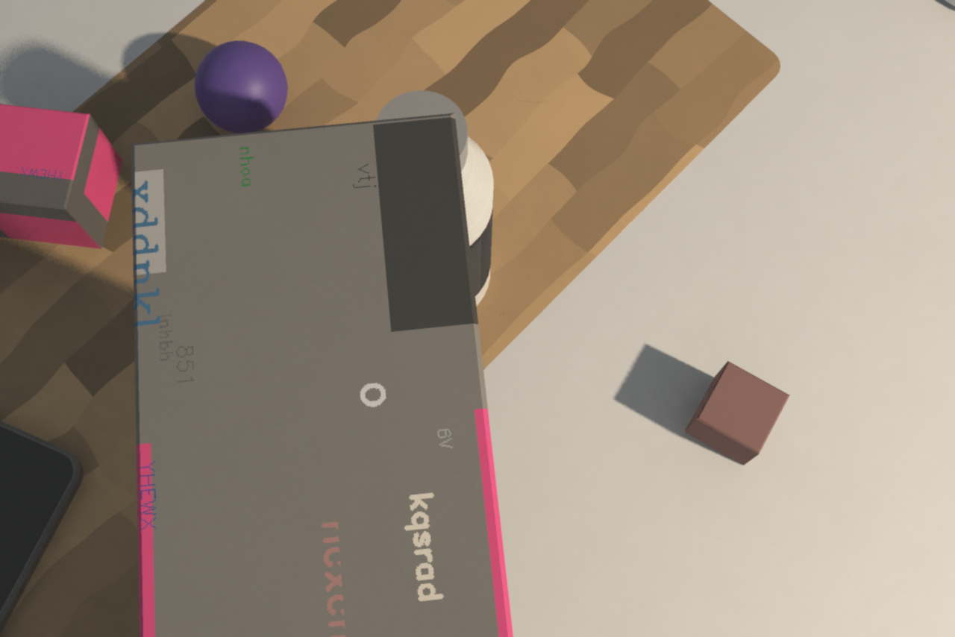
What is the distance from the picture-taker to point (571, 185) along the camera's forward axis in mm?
496

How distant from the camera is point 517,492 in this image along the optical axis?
1.496 feet

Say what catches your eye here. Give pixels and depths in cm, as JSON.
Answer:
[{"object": "ball", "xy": [241, 86], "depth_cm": 46.8}]

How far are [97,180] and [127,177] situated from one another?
2.5 centimetres

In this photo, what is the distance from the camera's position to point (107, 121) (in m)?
0.505

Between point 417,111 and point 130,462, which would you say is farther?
point 130,462

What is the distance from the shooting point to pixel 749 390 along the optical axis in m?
0.440

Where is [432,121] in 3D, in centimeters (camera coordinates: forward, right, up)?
(19.2, -0.8, 3.4)

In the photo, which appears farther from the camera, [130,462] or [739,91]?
[739,91]

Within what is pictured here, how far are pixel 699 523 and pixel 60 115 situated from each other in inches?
12.12

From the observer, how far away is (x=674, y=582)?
445 millimetres

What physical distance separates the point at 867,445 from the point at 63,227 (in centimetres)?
34.5

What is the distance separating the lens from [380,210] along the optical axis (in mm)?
187

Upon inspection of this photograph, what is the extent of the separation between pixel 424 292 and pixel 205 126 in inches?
13.80

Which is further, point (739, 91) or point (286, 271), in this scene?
point (739, 91)

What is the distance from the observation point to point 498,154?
50.0cm

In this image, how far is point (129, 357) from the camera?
472 millimetres

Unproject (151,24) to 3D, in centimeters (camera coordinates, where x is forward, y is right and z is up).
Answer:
(51.9, -15.1, 13.7)
